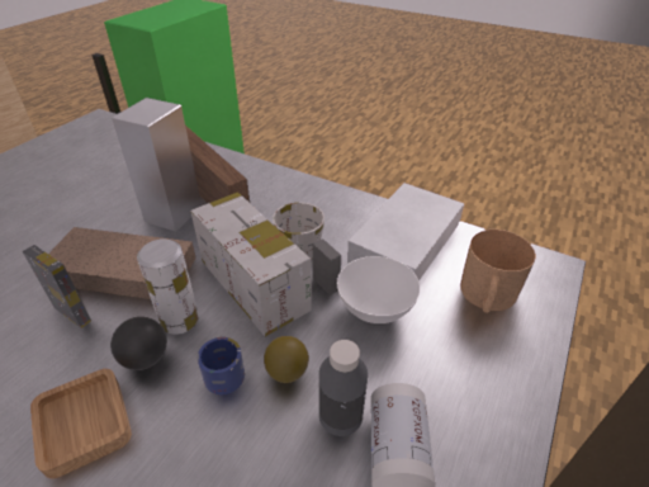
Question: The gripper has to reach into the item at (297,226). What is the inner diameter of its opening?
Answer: 7.6cm

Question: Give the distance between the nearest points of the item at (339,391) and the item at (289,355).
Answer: 3.4cm

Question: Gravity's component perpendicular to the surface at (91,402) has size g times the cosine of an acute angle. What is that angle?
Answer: 0 deg

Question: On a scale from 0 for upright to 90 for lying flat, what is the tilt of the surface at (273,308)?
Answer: 0 deg

